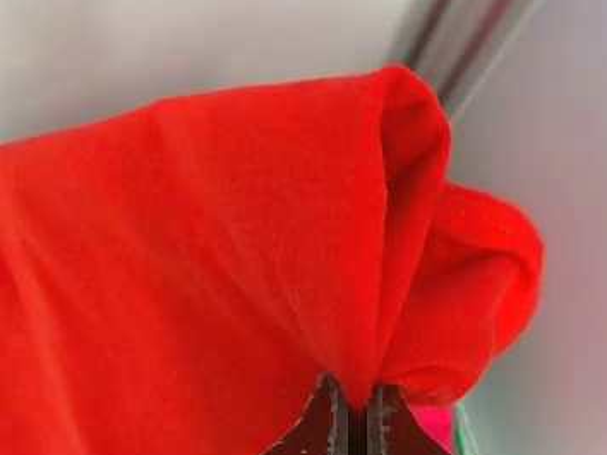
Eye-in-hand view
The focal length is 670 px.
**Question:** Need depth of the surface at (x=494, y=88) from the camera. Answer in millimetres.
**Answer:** 286

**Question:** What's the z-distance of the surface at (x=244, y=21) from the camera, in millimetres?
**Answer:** 257

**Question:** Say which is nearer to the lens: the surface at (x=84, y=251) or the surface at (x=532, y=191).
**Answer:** surface at (x=84, y=251)

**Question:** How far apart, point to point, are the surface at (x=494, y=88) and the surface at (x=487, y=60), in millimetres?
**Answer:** 12

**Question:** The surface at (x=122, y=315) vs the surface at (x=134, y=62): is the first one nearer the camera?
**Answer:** yep

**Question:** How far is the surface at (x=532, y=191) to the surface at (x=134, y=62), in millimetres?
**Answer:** 164

